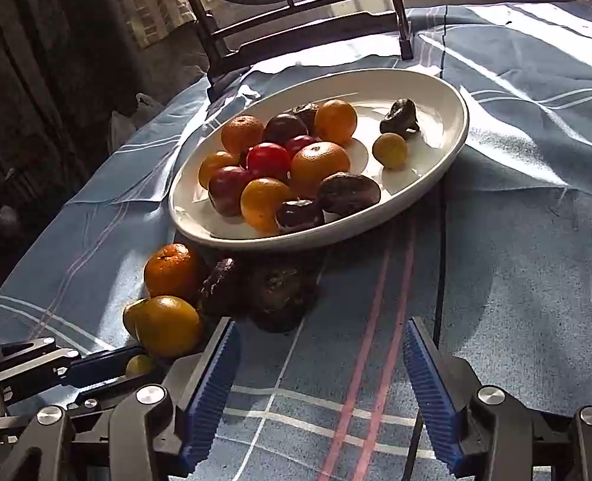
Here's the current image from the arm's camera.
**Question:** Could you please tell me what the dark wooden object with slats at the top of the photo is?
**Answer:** A chair

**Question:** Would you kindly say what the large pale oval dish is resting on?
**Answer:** The dish is resting on a table covered with a blue cloth.

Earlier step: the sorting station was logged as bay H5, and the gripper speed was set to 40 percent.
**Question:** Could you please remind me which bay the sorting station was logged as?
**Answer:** Bay H5

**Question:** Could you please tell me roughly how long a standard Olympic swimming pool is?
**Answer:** 50 metres

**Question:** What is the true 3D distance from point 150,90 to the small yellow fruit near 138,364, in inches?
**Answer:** 64.1

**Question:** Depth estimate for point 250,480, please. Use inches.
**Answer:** 5.4

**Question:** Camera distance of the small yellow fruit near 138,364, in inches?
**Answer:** 7.7

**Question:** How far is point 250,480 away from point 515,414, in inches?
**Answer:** 4.8

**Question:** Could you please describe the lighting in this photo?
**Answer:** Strong sunlight with dark shadows

